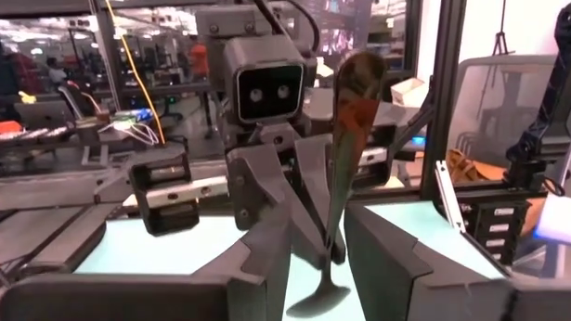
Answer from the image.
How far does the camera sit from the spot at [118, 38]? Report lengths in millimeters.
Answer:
3003 mm
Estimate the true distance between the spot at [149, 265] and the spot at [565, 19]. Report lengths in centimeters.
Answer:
89.5 cm
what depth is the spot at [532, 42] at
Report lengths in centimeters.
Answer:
256.9 cm
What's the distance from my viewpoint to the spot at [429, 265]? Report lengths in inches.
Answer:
2.4 in
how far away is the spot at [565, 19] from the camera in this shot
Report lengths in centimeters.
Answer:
55.6 cm
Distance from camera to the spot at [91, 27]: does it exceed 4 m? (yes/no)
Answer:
No
